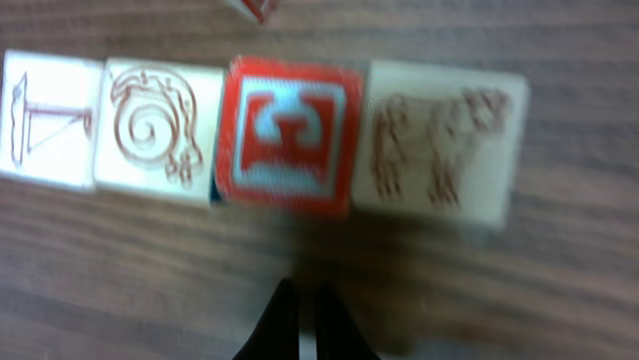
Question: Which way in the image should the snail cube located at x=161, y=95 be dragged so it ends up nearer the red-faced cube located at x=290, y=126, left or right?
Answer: Right

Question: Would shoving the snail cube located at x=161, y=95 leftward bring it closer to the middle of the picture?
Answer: No

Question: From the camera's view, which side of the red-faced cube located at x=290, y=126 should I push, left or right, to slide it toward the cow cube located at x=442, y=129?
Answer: Left

